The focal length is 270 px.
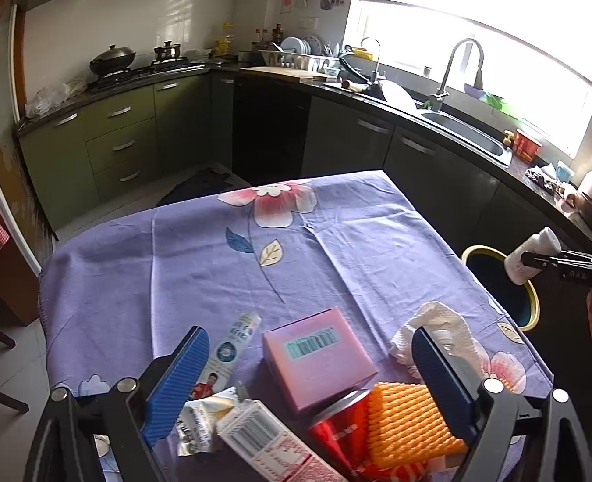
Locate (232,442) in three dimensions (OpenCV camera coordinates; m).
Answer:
(-0.044, 0.129, 0.135)

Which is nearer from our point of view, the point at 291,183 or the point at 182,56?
the point at 291,183

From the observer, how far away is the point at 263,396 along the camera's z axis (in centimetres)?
23.0

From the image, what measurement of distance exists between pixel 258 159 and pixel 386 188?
1127 mm

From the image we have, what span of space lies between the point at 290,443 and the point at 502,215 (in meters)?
0.87

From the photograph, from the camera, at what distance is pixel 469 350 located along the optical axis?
239 millimetres

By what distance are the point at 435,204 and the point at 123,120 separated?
1.66 m

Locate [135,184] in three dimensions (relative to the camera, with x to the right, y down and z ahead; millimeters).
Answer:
(-1059, -386, 1525)

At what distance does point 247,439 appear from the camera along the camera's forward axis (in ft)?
0.46

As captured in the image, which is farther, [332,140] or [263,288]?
[332,140]

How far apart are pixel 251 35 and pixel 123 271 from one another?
2004mm

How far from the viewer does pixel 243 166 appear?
5.405 feet

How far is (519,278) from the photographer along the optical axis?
0.26 metres

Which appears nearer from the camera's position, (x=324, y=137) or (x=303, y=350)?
(x=303, y=350)

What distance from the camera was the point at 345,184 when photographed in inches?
19.38

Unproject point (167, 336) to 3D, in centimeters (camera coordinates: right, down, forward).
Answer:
(-14.4, 10.4, 26.2)

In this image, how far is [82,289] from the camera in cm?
27.6

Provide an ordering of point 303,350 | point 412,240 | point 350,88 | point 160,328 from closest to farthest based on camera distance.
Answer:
1. point 303,350
2. point 160,328
3. point 412,240
4. point 350,88

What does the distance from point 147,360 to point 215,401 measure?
0.10m

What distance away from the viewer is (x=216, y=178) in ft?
5.99

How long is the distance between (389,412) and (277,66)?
1.69 m

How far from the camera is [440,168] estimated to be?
2.563 feet

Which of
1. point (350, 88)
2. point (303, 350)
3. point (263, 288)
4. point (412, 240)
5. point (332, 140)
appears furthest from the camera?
point (332, 140)
